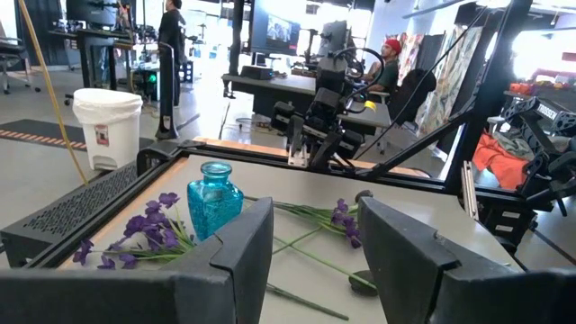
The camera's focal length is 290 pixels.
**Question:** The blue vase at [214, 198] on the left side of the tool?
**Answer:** Yes

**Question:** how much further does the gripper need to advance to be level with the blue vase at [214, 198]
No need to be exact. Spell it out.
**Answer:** Eleven inches

